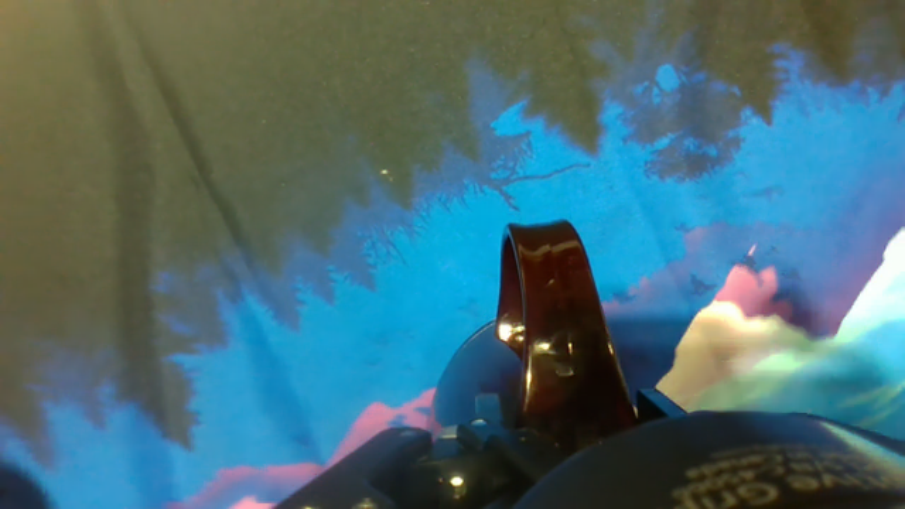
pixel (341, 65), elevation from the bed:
0 mm
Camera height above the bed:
357 mm
